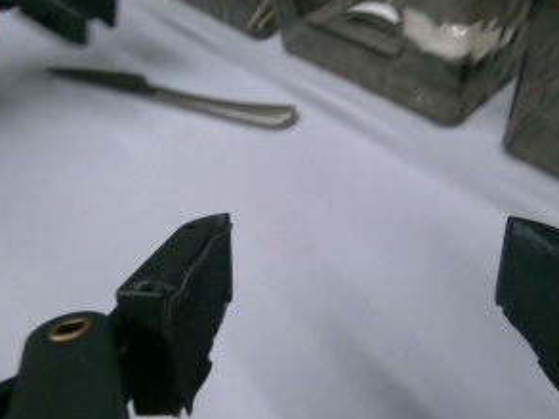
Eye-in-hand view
Q: What's the camera depth reading for the spot at (60,212) (mm)?
A: Roughly 248 millimetres.
Q: How far away does the spot at (163,233) sit from the point where this was shot (mm)?
A: Roughly 218 millimetres.
Q: What is the depth value of the spot at (0,136) (mm)?
A: Roughly 315 millimetres.
Q: Judging from the image, how far is the spot at (0,136) from the spot at (60,212) (mm)?
A: Roughly 113 millimetres.
